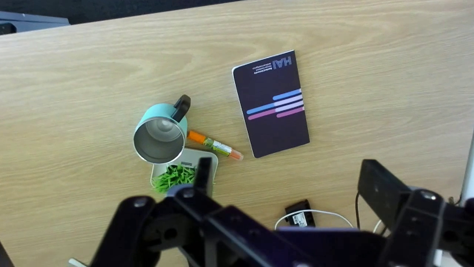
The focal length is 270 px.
Question: If the dark purple notebook slides right in the image, does the sideways gap between it and the teal-blue cylindrical cup get smaller?
Answer: No

Question: Working up from the photo's lower edge, would the teal-blue cylindrical cup be met later than the dark purple notebook?
Answer: No

Question: If the teal-blue cylindrical cup swapped spots with whatever lies at the centre of the frame, would the teal-blue cylindrical cup head right or left?
Answer: Right

